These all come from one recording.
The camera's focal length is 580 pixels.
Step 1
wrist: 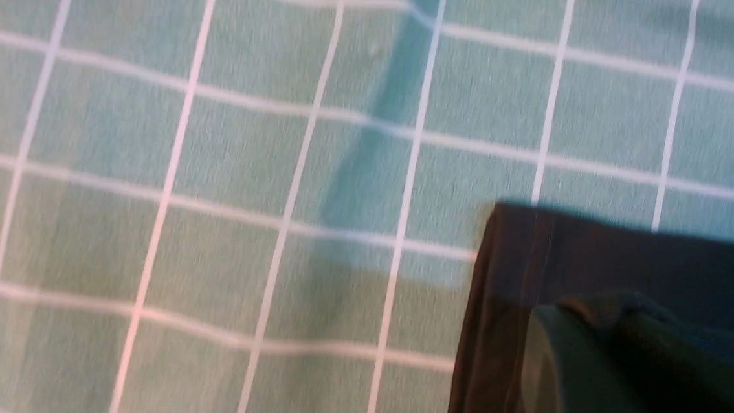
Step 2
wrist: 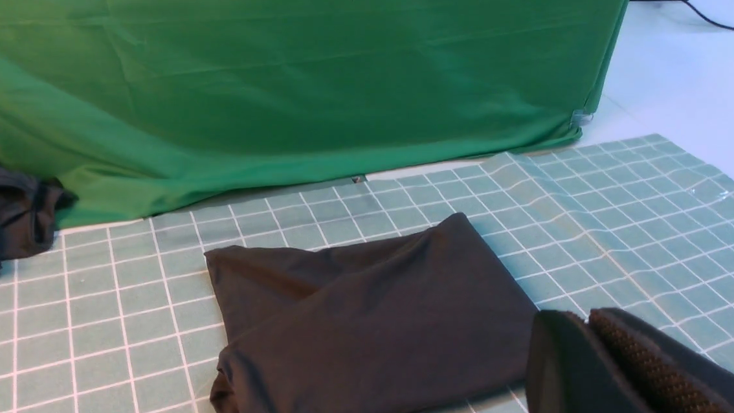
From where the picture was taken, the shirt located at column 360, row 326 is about 22.5 inches away.
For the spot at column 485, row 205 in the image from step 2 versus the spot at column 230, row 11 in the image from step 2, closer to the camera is the spot at column 230, row 11 in the image from step 2.
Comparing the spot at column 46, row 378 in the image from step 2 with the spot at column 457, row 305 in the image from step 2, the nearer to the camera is the spot at column 46, row 378 in the image from step 2.
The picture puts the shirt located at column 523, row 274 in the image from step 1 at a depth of 8.1 inches.
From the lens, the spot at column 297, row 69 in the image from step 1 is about 8.0 inches away.
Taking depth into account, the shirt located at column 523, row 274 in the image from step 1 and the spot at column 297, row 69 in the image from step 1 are 4.2 inches apart.
